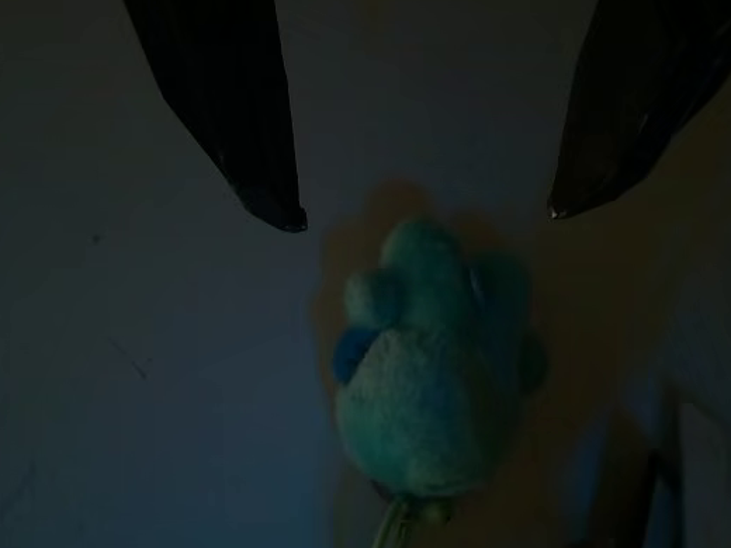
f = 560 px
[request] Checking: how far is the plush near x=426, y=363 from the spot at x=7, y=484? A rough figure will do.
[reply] Straight line: 14 cm.
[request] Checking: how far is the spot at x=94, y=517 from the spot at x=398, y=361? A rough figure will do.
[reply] Straight line: 11 cm.
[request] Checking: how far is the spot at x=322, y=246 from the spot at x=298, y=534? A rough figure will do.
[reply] Straight line: 11 cm.
